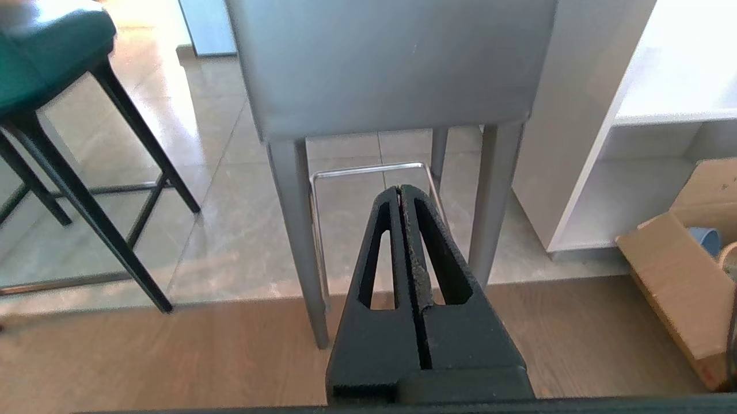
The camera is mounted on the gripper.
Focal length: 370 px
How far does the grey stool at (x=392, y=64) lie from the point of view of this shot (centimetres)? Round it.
Roughly 44 centimetres.
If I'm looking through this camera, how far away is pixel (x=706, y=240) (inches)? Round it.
Approximately 32 inches.
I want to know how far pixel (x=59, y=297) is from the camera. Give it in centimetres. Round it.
96 centimetres from the camera.
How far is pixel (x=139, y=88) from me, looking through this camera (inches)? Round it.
Roughly 75 inches from the viewpoint.
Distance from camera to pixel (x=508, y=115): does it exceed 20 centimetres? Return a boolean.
True
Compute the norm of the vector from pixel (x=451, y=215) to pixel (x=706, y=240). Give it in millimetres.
Just about 596 millimetres.
